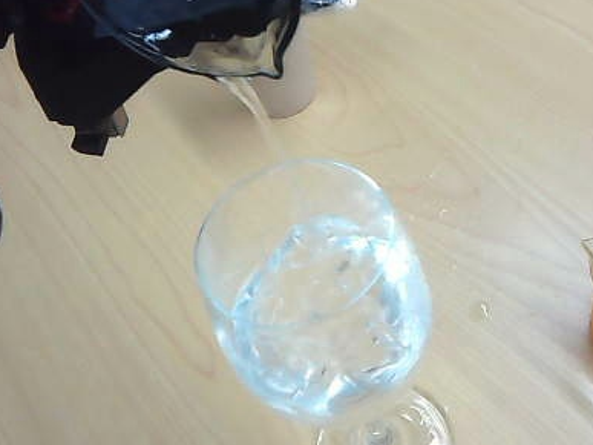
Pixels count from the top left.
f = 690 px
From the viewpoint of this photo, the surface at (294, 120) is 21 inches away.
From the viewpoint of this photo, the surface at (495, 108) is 20 inches away.
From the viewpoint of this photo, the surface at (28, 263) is 20 inches away.
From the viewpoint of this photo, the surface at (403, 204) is 18 inches away.
